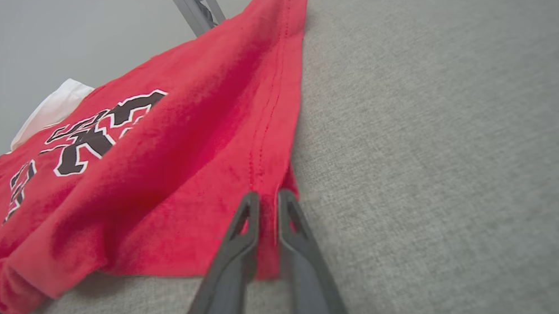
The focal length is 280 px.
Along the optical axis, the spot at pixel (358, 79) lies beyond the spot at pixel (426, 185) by 5.0 centimeters.
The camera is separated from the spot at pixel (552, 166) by 8.5 centimeters.
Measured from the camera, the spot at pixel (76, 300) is 11.5 centimeters away.
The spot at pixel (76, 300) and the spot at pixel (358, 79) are 17.1 centimeters apart.
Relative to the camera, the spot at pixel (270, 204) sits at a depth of 10.0 centimeters.
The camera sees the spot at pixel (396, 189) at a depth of 9.6 centimeters.
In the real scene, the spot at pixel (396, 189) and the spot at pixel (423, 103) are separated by 4.4 centimeters, point to point.
